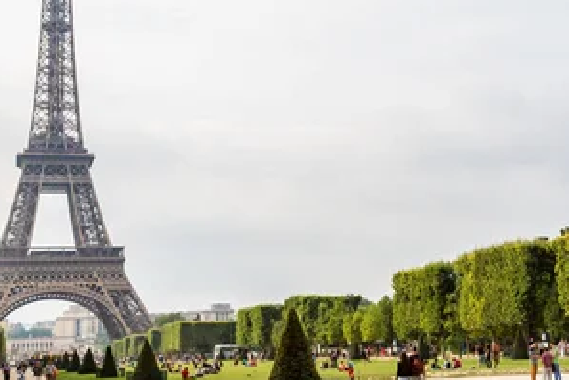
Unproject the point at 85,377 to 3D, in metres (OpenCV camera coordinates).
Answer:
(-14.44, 13.62, 73.35)

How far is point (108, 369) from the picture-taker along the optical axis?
222 feet

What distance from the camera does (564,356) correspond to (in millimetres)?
67834

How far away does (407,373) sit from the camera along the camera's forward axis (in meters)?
31.0

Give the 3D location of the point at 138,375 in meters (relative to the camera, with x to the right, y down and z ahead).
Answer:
(-7.70, 9.86, 53.33)

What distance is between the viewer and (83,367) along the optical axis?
80986 millimetres

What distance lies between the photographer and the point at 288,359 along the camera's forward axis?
26.3 m

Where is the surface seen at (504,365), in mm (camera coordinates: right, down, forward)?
(14283, 11370, 62554)

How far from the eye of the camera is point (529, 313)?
74.8 m

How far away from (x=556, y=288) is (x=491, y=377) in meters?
25.9

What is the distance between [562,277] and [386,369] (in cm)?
1665

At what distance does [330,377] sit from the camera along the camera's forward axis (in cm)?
5369

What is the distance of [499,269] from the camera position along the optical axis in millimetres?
76495

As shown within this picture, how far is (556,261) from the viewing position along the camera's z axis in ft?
240
